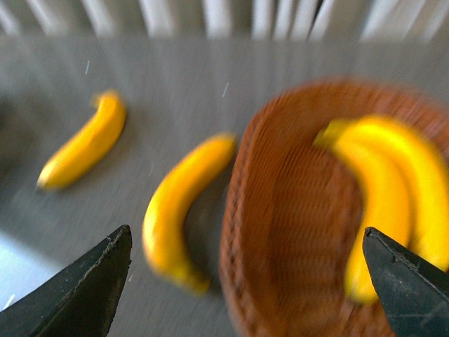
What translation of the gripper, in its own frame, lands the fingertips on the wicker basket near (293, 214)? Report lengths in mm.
Right 65 millimeters, down 120 millimeters and forward 161 millimeters
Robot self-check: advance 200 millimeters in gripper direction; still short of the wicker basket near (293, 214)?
No
